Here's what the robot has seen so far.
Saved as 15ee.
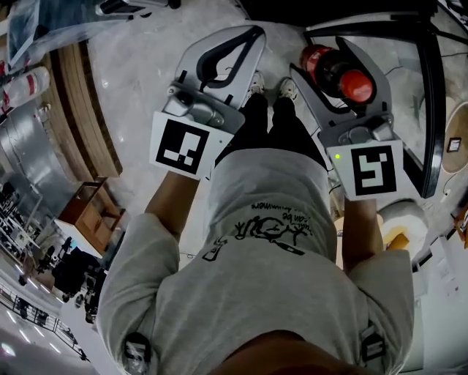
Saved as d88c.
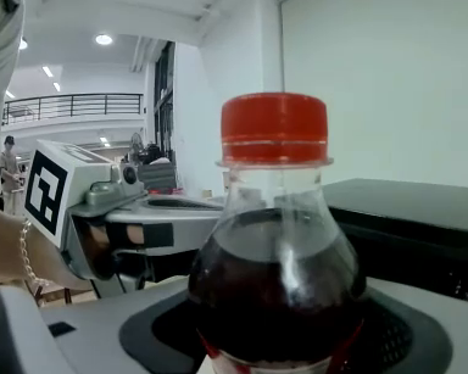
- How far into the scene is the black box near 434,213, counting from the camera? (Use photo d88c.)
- approx. 132 millimeters
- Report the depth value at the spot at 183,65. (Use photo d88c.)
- approx. 2405 millimeters
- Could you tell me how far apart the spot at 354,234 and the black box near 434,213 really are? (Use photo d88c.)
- approx. 102 millimeters
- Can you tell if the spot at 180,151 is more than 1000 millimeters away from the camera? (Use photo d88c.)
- yep
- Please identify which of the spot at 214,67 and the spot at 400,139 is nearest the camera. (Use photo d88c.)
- the spot at 400,139
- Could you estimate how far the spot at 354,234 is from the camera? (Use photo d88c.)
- approx. 186 millimeters
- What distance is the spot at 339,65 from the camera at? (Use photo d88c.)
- approx. 870 millimeters
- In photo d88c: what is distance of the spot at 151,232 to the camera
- approx. 159 millimeters
